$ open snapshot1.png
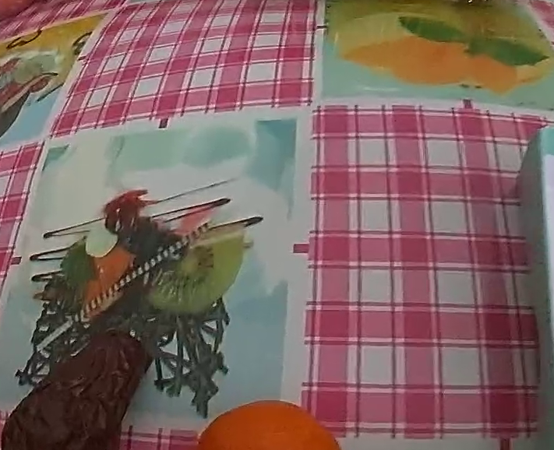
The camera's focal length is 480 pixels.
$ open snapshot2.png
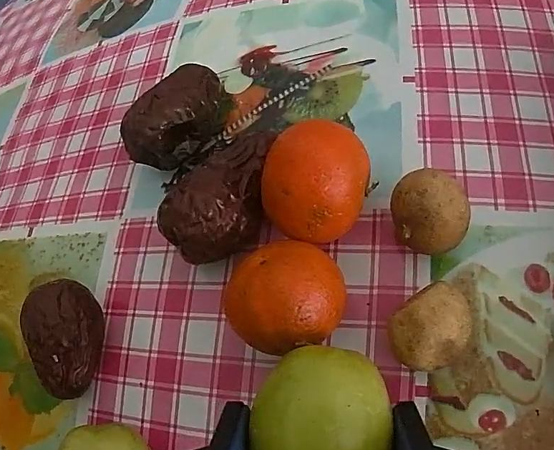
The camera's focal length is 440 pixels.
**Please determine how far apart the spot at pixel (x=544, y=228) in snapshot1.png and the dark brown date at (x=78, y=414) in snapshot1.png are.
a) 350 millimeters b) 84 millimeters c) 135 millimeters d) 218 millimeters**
c

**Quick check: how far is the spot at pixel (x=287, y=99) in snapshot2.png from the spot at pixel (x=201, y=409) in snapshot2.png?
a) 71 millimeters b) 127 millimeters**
b

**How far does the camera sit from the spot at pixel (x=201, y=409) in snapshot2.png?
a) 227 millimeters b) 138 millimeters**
b

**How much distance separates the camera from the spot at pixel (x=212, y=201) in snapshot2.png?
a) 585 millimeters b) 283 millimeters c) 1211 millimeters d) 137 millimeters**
d

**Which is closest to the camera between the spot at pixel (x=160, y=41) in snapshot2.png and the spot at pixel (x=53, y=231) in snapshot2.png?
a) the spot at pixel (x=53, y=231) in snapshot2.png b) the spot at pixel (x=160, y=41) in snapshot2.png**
a

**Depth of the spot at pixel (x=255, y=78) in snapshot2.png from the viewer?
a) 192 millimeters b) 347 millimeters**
a

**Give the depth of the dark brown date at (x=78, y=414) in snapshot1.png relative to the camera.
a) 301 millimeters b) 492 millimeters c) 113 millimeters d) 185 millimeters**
c

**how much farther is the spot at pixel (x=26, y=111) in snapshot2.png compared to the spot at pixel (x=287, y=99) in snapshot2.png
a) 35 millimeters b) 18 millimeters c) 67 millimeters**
c

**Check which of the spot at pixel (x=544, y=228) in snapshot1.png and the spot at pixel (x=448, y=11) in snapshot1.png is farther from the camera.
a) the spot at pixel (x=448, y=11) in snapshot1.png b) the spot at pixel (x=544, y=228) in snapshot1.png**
a

